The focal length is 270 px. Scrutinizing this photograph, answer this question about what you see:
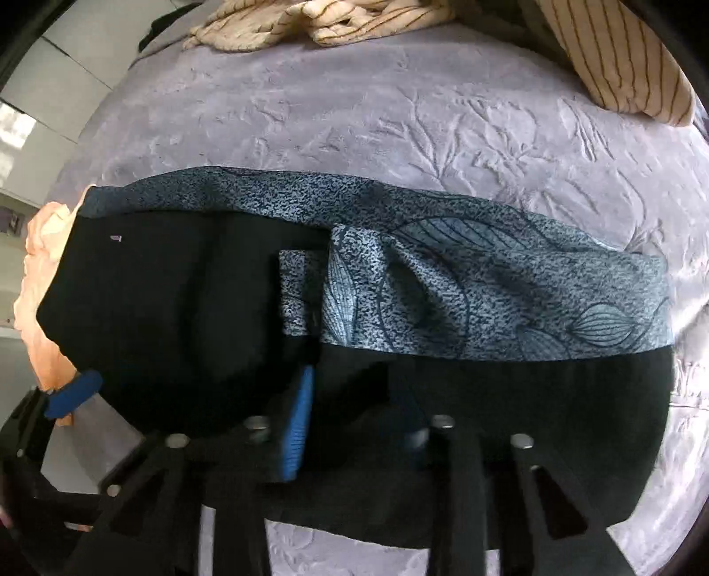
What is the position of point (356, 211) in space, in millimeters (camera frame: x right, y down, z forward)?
(4, -50, 143)

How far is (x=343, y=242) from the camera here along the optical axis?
0.427ft

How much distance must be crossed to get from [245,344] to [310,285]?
4.9 centimetres

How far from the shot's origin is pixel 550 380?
0.385 ft

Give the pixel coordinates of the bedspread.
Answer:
(354, 115)

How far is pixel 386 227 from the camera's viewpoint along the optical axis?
0.137 metres

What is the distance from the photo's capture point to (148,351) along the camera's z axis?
0.149m

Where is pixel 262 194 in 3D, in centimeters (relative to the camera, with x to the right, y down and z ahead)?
(-5.4, -6.7, 15.4)

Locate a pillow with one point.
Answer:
[621,58]

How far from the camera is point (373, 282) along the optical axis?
131 millimetres

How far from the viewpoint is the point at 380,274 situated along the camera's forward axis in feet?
0.429

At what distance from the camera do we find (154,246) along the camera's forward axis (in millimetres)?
166

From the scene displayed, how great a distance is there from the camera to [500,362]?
0.125 meters

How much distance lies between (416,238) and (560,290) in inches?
3.30

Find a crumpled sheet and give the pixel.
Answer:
(319, 17)

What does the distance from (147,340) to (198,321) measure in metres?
0.050

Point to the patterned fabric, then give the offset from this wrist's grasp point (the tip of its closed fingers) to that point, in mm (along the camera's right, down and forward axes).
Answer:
(509,292), offset (79, -42, -9)

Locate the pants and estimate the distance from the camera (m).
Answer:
(186,310), 0.150 m

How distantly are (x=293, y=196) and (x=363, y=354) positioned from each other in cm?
9.8
